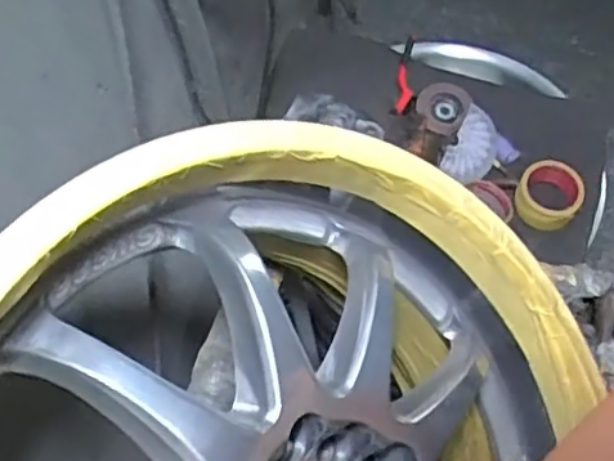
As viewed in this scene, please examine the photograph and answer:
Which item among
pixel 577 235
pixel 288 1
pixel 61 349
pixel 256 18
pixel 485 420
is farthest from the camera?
pixel 288 1

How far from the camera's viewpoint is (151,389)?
14.97 inches

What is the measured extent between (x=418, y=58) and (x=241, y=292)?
2.465ft

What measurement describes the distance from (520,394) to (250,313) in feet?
0.79

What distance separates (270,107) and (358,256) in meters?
0.69

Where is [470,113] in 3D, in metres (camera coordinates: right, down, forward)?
(0.228, -0.162, 0.991)

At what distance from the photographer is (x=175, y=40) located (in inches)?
31.01

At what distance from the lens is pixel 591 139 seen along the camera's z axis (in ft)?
4.57

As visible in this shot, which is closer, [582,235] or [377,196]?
[377,196]

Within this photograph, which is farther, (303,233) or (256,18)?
(256,18)

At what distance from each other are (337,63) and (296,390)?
776 mm

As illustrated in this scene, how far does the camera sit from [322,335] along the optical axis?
874 mm

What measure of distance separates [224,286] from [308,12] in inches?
43.24

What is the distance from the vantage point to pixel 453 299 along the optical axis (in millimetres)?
562

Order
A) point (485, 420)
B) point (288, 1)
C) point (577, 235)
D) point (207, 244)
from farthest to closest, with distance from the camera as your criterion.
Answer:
point (288, 1) > point (577, 235) > point (485, 420) > point (207, 244)

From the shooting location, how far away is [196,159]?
15.92 inches

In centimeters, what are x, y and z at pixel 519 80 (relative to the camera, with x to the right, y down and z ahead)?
(32.9, -23.2, 109.0)

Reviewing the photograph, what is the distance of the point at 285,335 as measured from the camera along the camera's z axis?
0.43 metres

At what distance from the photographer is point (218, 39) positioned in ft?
3.60

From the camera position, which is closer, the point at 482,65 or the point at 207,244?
the point at 207,244

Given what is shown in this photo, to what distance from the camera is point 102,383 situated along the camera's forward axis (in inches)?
14.75

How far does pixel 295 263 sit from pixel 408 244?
0.306 feet

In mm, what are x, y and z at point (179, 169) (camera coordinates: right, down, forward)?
(-67, -33, 396)
